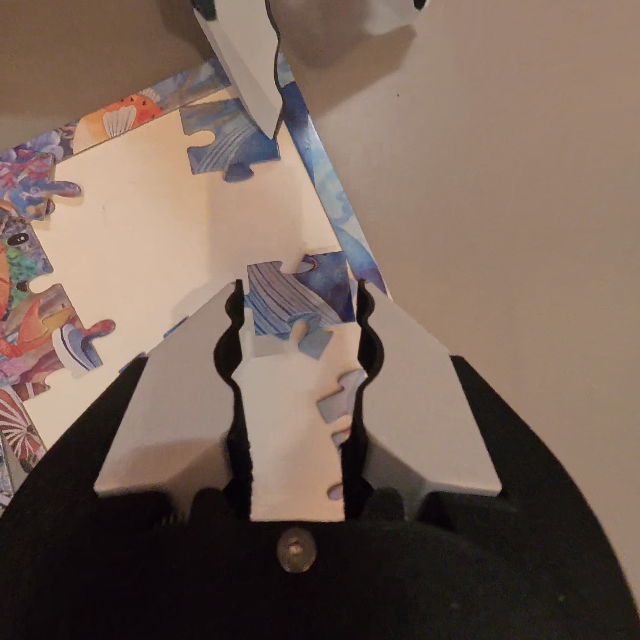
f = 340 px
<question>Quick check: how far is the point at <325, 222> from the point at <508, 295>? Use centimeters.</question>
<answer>10.9 centimeters.</answer>
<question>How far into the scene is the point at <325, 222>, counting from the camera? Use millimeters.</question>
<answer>181 millimeters.</answer>
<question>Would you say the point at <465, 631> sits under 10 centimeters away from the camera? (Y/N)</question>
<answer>Y.</answer>
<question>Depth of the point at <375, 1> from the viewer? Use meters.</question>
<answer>0.176 meters.</answer>
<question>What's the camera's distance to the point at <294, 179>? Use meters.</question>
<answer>0.178 meters.</answer>
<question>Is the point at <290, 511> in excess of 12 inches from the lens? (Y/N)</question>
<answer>N.</answer>
